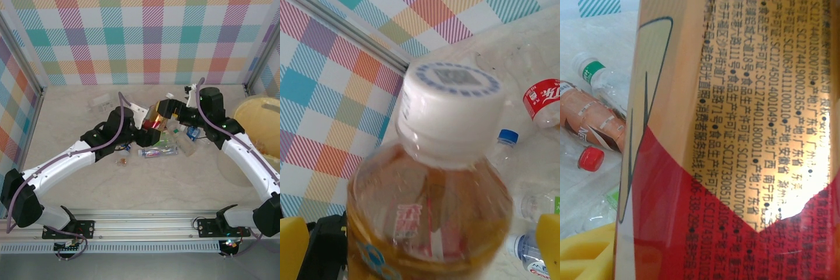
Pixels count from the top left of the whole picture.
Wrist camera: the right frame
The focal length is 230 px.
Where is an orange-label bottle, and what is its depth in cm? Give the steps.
Position in the image: (576, 111)
Opposite edges: (576, 133), (596, 99)
Size in pixels = √((596 - 576)² + (133 - 99)²) = 39 px
Real size ≈ 5.3 cm
Depth = focal length · real size / size in pixels = 230 · 5.3 / 39 = 31.3 cm
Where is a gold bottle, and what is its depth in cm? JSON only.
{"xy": [739, 146], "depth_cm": 5.6}
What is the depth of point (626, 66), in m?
0.433
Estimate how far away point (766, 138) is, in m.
0.056
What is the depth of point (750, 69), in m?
0.058
